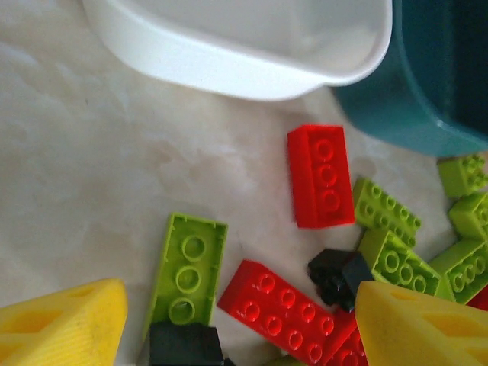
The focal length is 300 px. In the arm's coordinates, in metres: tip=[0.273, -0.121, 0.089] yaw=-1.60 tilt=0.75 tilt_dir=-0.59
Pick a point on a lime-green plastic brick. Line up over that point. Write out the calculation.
Lime-green plastic brick: pixel (461, 264)
Where the gripper would land: (183, 270)
Error right in the picture ~ 0.227 m
Error up in the picture ~ -0.005 m
Picture right, in the arm's axes = (cos(yaw), sin(yaw)) = (cos(-1.60), sin(-1.60)) = (-0.029, -1.000)
Picture up, in the arm's axes = (-sin(yaw), cos(yaw)) = (1.000, -0.029)
Move = error right * picture right + error up * picture up = 0.227 * (-0.029, -1.000) + (-0.005) * (1.000, -0.029) = (-0.012, -0.227) m
New position = tip + move = (0.273, -0.121) + (-0.012, -0.227) = (0.261, -0.348) m
Distance to move = sqrt((-0.012)**2 + (-0.227)**2) = 0.227 m
Lined up before the move (within 0.02 m)? 0.227 >= 0.02, so no
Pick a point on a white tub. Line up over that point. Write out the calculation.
White tub: pixel (245, 62)
Where the gripper would land: (183, 270)
Error right in the picture ~ 0.010 m
Error up in the picture ~ 0.091 m
Picture right, in the arm's axes = (cos(yaw), sin(yaw)) = (cos(-1.60), sin(-1.60)) = (-0.029, -1.000)
Picture up, in the arm's axes = (-sin(yaw), cos(yaw)) = (1.000, -0.029)
Move = error right * picture right + error up * picture up = 0.010 * (-0.029, -1.000) + 0.091 * (1.000, -0.029) = (0.091, -0.013) m
New position = tip + move = (0.273, -0.121) + (0.091, -0.013) = (0.364, -0.134) m
Distance to move = sqrt(0.091**2 + (-0.013)**2) = 0.092 m
Lined up before the move (within 0.02 m)? 0.092 >= 0.02, so no
